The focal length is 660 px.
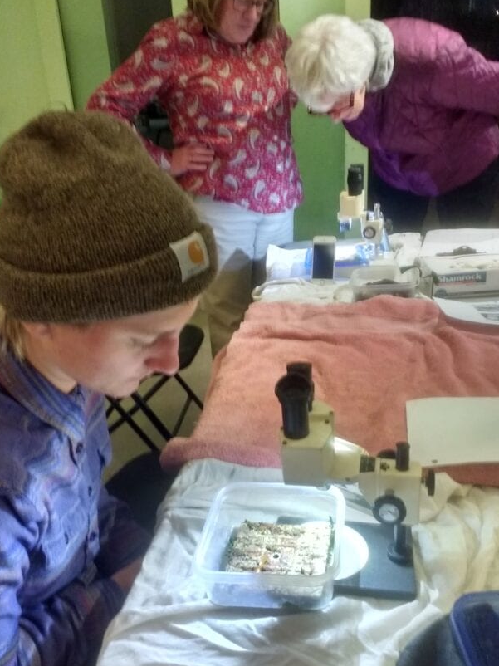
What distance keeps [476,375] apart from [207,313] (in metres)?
1.25

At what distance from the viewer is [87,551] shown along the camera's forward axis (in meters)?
1.00

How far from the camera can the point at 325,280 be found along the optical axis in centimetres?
191

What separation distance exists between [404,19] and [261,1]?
467 mm

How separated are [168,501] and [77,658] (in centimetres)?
25

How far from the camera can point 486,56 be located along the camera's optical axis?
3227 millimetres

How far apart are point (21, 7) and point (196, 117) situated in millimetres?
1667

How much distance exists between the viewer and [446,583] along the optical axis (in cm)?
85

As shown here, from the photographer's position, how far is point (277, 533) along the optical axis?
0.91 meters

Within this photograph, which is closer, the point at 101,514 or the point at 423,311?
the point at 101,514

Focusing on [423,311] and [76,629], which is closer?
[76,629]

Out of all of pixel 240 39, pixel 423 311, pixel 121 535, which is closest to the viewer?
pixel 121 535

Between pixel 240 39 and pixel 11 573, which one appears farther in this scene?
pixel 240 39

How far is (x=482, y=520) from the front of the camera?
972 mm

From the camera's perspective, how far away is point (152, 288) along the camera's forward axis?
2.46 ft

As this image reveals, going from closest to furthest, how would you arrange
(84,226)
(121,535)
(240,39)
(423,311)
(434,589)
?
(84,226) < (434,589) < (121,535) < (423,311) < (240,39)

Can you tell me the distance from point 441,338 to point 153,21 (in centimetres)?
252

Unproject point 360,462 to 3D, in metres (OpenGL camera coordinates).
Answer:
(0.14, -0.16, -0.82)

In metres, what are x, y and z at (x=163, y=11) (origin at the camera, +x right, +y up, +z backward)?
(-0.41, 1.54, -3.23)

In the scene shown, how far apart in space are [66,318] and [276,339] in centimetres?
85

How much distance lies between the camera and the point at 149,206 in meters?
0.74

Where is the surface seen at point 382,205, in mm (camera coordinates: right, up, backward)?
(532, 509, -2659)

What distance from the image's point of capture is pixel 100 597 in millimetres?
967
